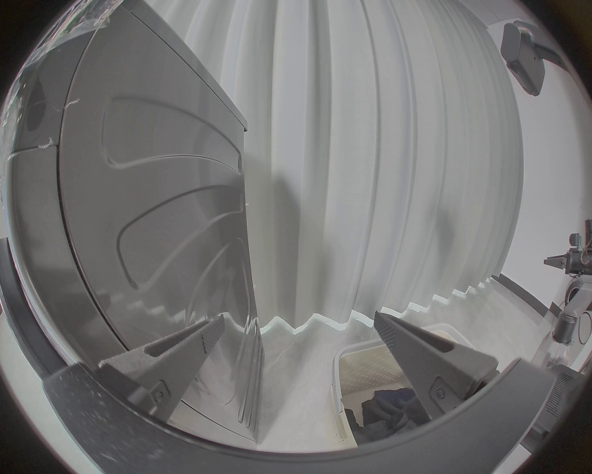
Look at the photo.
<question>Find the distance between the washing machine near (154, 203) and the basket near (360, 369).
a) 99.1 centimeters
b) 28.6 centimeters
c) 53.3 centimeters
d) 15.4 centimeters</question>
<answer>c</answer>
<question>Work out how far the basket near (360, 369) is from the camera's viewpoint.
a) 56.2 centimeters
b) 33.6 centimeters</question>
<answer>b</answer>
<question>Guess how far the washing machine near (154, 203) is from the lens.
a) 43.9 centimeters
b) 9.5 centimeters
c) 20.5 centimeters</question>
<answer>b</answer>
